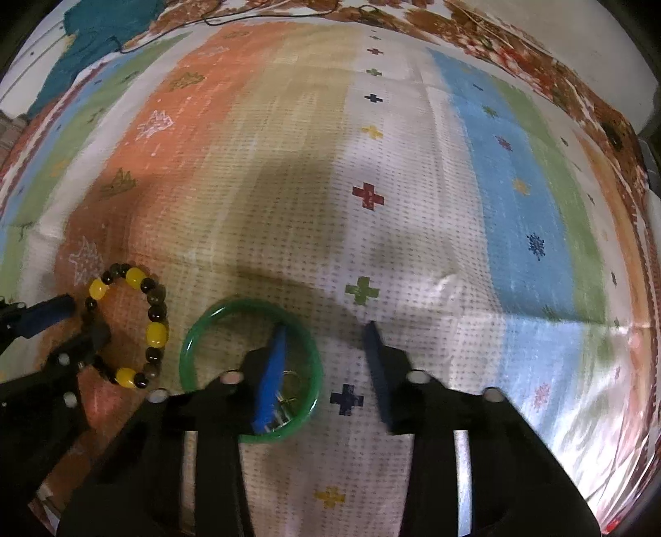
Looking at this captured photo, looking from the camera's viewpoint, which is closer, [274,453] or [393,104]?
[274,453]

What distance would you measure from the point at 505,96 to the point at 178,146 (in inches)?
16.03

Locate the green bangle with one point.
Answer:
(315,368)

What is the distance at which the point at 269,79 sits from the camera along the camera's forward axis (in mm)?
180

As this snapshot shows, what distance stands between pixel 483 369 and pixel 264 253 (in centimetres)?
13.4

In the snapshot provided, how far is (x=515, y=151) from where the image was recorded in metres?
0.18

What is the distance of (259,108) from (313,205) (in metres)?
0.11

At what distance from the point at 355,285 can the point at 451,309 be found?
0.174ft

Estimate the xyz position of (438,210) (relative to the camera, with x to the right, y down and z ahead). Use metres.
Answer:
(0.068, -0.037, 0.145)

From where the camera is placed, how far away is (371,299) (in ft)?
0.40

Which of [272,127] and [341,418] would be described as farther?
[272,127]

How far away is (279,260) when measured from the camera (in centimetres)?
12.5

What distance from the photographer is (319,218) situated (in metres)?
0.13

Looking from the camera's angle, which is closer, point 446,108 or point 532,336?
point 532,336

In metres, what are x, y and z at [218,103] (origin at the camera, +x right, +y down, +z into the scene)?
(-0.094, -0.141, 0.167)

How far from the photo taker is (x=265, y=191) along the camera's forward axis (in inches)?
5.49

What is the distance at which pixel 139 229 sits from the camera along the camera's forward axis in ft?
0.41

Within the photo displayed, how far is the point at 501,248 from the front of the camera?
14.2cm
